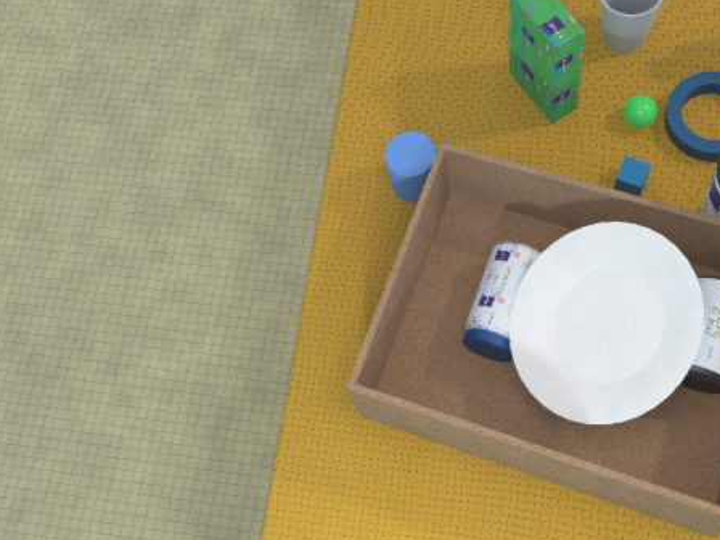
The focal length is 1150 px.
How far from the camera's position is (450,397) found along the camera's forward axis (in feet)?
4.25

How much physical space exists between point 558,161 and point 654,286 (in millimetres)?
261

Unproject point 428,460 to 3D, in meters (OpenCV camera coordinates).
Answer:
(0.076, 0.211, 1.277)

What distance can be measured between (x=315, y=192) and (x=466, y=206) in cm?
93.0

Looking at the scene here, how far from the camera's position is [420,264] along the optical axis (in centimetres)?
133.8

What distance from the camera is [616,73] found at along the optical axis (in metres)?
1.43

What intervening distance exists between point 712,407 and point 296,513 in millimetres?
470

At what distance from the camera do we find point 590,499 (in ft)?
4.07

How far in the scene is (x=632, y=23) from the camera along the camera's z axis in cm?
135.2

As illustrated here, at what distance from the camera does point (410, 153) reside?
1.34 metres

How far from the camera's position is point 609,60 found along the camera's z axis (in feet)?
4.70

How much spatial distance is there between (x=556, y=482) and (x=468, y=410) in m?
0.12

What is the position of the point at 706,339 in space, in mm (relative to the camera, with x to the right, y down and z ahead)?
(364, 73, 1210)

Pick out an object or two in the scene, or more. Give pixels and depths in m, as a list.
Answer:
- plate (606,323): 1.206 m

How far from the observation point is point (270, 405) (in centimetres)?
213.0
